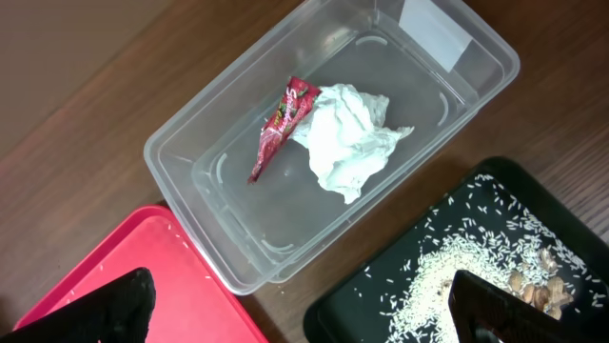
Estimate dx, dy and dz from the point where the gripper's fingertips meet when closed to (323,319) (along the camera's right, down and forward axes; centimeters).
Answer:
(2.4, 13.2, 25.0)

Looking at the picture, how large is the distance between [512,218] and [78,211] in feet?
1.817

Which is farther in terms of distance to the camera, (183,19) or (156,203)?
(183,19)

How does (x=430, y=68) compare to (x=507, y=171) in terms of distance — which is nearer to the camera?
(x=507, y=171)

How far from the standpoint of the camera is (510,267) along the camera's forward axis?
0.320 m

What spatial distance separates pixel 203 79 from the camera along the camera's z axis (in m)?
0.434

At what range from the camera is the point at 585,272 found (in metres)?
0.308

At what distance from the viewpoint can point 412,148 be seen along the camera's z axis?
1.167 ft

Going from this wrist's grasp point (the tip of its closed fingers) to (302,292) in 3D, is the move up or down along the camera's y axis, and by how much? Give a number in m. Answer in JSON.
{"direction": "down", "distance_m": 0.106}

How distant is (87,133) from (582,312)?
64.7 cm

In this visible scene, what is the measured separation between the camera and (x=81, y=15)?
499 millimetres

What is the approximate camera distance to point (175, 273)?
38.6 cm

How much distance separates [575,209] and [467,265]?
4.87 inches

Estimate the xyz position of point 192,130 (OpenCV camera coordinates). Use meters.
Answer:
(-0.119, -0.044, 0.337)

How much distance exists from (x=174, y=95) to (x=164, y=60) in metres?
0.062

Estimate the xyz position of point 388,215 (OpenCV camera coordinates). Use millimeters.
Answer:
(99, 52, 353)

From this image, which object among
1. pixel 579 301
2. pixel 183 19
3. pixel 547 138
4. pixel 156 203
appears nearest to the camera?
pixel 579 301

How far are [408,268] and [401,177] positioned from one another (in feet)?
0.389

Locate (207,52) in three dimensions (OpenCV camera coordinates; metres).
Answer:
(-0.134, -0.168, 0.441)

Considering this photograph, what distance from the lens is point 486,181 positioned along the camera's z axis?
0.339 m

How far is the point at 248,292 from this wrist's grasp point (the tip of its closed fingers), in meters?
0.192

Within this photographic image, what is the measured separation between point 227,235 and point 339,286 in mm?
145

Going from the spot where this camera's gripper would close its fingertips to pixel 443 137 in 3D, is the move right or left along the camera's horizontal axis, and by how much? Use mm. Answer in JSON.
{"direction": "right", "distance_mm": 120}

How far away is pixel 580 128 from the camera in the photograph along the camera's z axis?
33.1 cm

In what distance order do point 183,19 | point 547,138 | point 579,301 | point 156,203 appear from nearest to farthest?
point 579,301 < point 547,138 < point 156,203 < point 183,19

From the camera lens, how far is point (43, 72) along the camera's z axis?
0.494m

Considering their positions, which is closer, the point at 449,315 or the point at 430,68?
the point at 449,315
